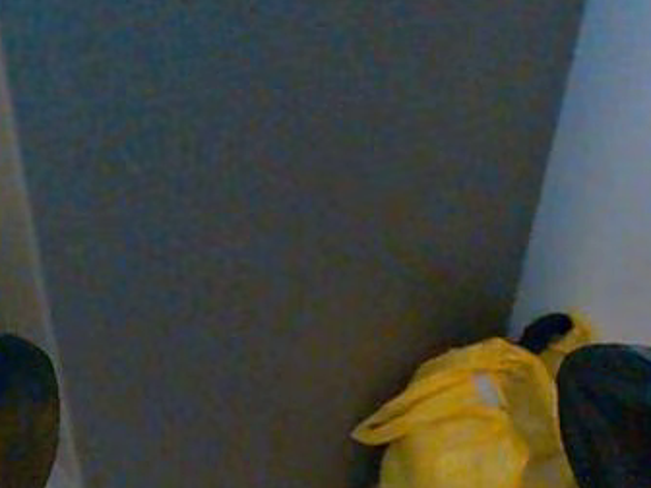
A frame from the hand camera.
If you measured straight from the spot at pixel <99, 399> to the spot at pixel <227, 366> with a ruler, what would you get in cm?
13.0
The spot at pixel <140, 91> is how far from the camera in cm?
52.6
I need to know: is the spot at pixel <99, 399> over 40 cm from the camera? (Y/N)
Y
